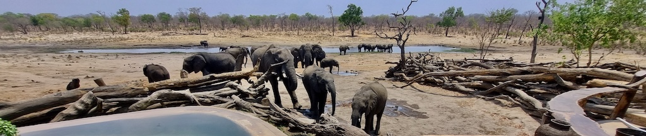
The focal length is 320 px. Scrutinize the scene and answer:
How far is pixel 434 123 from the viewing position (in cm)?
821

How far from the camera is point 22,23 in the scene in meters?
62.2

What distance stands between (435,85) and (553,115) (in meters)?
9.43

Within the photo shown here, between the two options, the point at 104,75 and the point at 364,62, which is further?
the point at 364,62

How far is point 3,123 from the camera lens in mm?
4109

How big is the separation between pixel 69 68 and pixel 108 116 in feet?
45.4

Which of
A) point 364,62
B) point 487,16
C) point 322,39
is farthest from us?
point 322,39

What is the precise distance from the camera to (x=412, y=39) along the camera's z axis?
4866 centimetres

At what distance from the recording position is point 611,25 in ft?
33.9

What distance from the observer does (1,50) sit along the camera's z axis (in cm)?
2847

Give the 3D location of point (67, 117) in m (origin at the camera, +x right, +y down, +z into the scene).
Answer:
(-5.10, 0.99, 6.45)

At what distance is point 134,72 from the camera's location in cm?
1691

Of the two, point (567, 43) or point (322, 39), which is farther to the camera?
point (322, 39)

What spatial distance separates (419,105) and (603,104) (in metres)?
4.46

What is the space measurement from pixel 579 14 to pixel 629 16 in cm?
127

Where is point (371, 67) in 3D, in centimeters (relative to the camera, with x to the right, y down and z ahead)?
(314, -6, 2097)

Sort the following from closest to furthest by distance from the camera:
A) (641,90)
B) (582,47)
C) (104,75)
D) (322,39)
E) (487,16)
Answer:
1. (641,90)
2. (582,47)
3. (104,75)
4. (487,16)
5. (322,39)

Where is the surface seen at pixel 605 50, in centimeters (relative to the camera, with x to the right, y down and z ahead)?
(2348, -144, 2681)

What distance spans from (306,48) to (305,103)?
9.02 m

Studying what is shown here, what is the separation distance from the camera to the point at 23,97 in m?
10.1

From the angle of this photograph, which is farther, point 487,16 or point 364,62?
point 487,16

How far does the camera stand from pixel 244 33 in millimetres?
51969

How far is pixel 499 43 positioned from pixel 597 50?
40.0 ft
